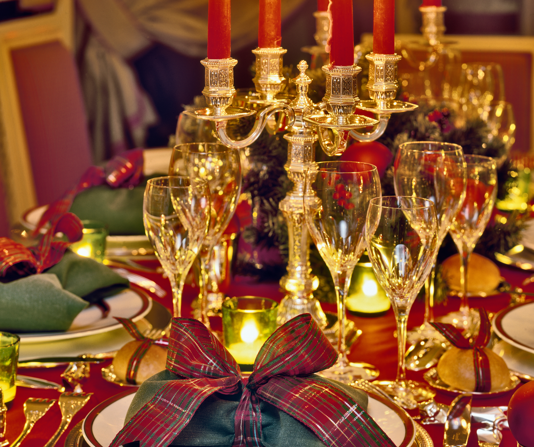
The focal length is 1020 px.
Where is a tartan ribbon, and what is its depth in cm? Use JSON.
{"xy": [96, 177], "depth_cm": 136.0}
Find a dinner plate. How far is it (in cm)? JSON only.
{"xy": [96, 319], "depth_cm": 105.8}
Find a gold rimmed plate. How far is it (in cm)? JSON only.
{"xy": [452, 390], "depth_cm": 93.9}
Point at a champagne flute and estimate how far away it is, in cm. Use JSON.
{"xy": [340, 233], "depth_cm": 93.4}
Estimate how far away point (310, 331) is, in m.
0.82
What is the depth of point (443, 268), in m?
1.18
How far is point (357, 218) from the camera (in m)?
0.93
